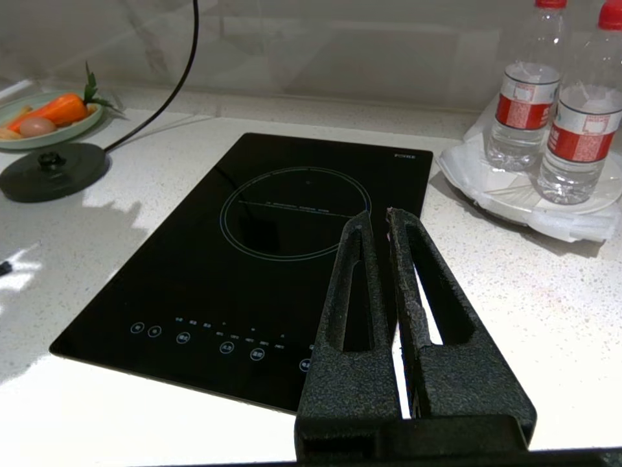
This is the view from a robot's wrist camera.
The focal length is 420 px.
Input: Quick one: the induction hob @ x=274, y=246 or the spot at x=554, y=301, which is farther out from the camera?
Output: The induction hob @ x=274, y=246
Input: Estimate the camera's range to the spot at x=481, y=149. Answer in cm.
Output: 53.5 centimeters
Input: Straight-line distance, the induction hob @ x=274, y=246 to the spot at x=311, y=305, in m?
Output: 0.101 meters
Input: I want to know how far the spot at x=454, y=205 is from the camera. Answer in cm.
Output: 52.0 centimeters
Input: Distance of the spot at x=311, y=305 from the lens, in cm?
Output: 41.7 centimeters
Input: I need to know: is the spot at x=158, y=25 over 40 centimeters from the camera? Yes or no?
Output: Yes
